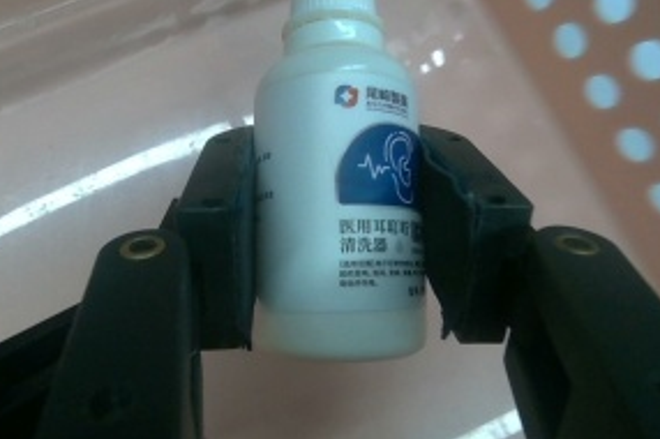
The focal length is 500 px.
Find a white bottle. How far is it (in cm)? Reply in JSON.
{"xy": [338, 222], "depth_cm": 8.2}
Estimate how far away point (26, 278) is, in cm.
12.2
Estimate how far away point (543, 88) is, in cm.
13.9
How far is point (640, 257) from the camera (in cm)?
13.3
